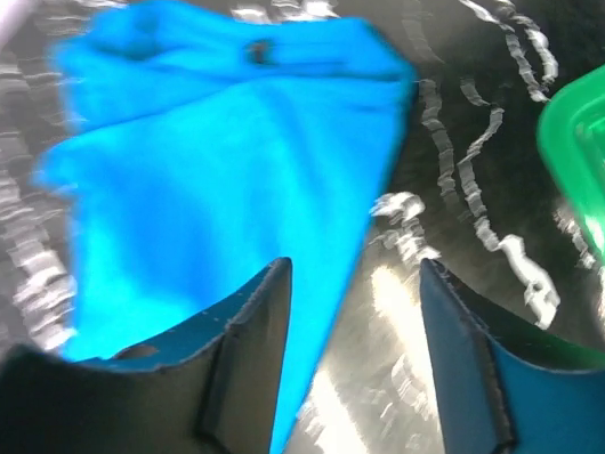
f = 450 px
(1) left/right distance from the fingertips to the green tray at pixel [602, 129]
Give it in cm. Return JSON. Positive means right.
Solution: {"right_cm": 12.0}
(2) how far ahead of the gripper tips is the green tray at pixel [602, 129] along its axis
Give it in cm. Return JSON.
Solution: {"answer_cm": 8.7}
